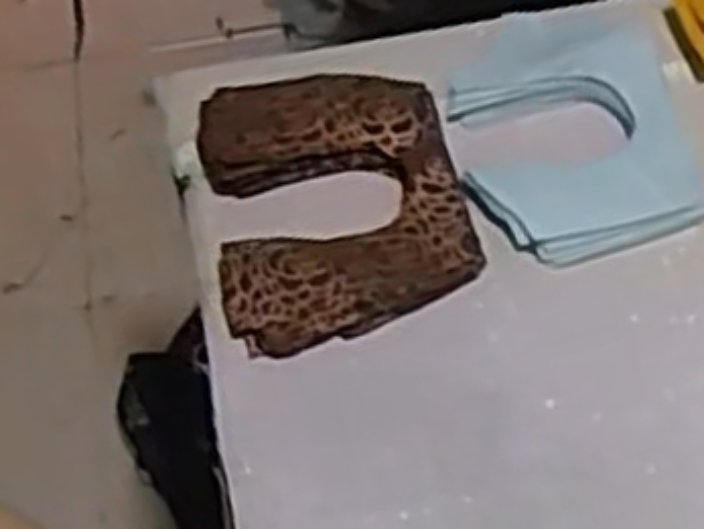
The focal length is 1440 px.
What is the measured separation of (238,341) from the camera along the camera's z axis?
0.74 meters

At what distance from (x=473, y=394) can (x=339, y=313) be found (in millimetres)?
80

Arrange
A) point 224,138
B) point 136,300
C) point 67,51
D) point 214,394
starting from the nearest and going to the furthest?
1. point 214,394
2. point 224,138
3. point 136,300
4. point 67,51

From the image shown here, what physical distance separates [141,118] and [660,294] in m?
1.25

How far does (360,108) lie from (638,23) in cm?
17.2

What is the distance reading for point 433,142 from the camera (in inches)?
31.24

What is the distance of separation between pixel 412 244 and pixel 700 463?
18.1 centimetres

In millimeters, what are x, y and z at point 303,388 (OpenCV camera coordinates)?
(-24, 62, 722)

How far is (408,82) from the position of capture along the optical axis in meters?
0.81

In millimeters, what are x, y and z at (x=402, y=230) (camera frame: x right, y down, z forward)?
(26, -18, 746)

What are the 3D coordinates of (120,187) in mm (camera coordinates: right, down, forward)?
(-295, -98, 1835)

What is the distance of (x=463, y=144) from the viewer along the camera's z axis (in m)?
0.83

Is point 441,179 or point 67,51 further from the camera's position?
point 67,51

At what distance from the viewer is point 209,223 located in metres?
0.81

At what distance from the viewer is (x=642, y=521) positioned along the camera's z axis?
66.9 centimetres

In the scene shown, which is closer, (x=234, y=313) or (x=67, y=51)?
(x=234, y=313)

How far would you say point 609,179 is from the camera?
76.8cm

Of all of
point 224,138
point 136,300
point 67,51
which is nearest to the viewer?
point 224,138

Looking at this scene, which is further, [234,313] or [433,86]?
[433,86]

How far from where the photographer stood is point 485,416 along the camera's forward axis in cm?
70.8

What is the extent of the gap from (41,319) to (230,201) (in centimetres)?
100.7

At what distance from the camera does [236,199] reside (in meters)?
0.80

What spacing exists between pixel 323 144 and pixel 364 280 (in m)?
0.09
